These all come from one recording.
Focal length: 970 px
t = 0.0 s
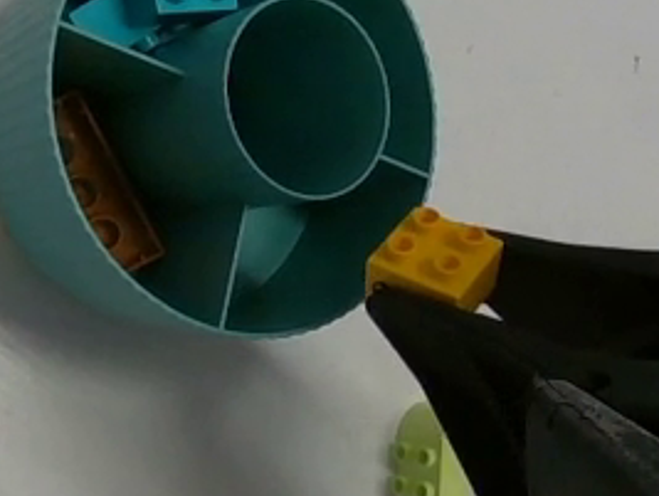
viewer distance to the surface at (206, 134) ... 290 millimeters.
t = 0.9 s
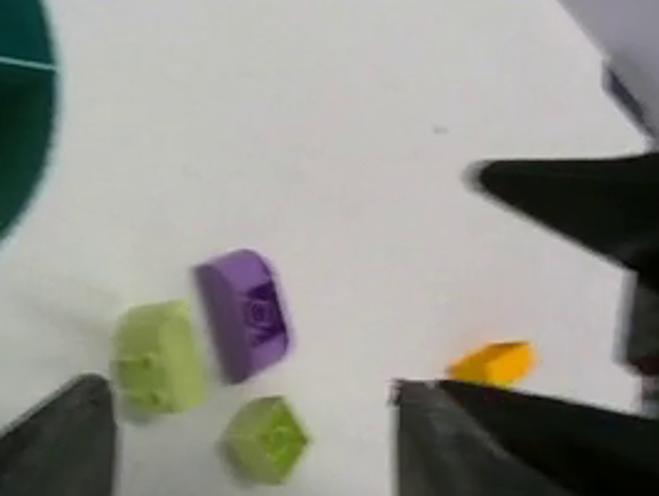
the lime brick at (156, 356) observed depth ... 419 millimeters.
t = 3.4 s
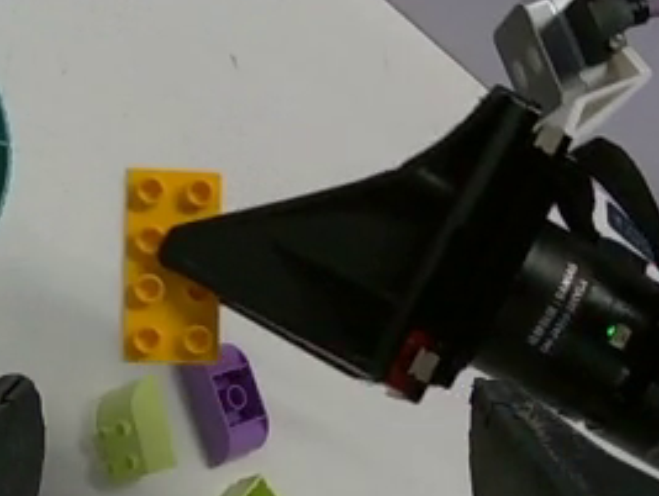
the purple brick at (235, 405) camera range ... 519 millimeters.
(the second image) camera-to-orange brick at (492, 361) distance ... 646 millimeters.
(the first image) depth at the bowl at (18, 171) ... 300 millimeters.
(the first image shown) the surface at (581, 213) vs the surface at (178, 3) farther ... The surface at (581, 213).
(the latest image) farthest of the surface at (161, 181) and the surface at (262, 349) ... The surface at (262, 349).
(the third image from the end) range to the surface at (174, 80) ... 299 millimeters.
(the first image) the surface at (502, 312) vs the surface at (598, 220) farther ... The surface at (598, 220).
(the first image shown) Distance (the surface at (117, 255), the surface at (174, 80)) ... 73 millimeters.
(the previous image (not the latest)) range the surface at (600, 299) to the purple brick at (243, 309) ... 487 millimeters.
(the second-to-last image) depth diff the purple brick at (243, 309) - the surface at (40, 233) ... 66 millimeters.
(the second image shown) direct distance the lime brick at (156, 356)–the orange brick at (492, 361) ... 293 millimeters.
